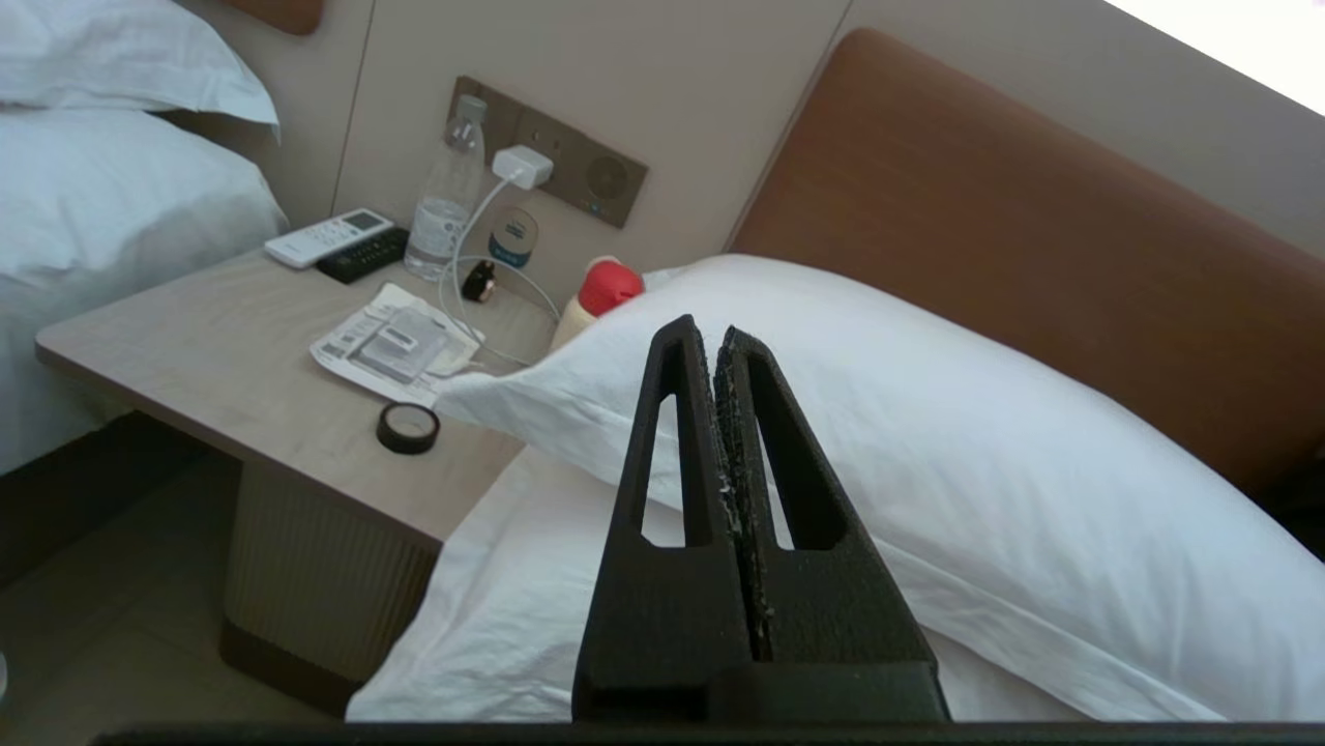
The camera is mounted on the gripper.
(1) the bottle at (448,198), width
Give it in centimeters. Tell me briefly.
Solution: 7.1 cm wide.
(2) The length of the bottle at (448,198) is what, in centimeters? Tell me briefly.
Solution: Probably 24.9 cm.
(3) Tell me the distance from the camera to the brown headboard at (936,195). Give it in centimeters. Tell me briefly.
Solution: Around 79.6 cm.
